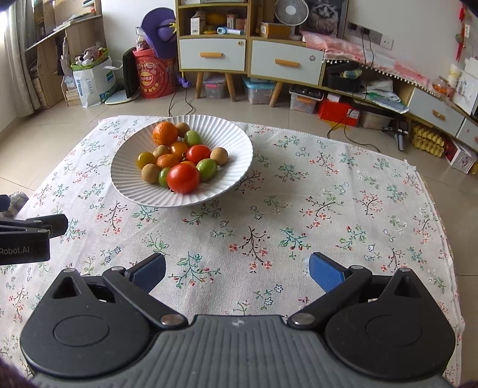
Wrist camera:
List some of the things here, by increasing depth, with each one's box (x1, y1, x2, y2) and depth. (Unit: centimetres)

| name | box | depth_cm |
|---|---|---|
| red tomato | [167, 163, 200, 194] | 25.2 |
| green cherry tomato | [158, 167, 171, 189] | 27.8 |
| green cherry tomato | [196, 158, 217, 181] | 28.5 |
| green cherry tomato | [136, 152, 157, 169] | 29.4 |
| orange fruit | [156, 154, 181, 170] | 29.6 |
| red tomato | [186, 144, 211, 164] | 30.6 |
| orange fruit | [152, 121, 178, 146] | 31.6 |
| orange fruit | [169, 141, 189, 160] | 32.1 |
| green cherry tomato | [184, 130, 201, 147] | 32.7 |
| white plate | [110, 115, 253, 208] | 35.5 |
| red box | [318, 98, 360, 127] | 105.3 |
| clear plastic storage box | [289, 85, 323, 114] | 108.7 |
| clear plastic storage box | [242, 76, 276, 104] | 112.8 |
| white shopping bag | [73, 58, 117, 107] | 114.6 |
| clear plastic storage box | [203, 75, 226, 99] | 115.5 |
| red bucket | [133, 49, 177, 98] | 115.6 |

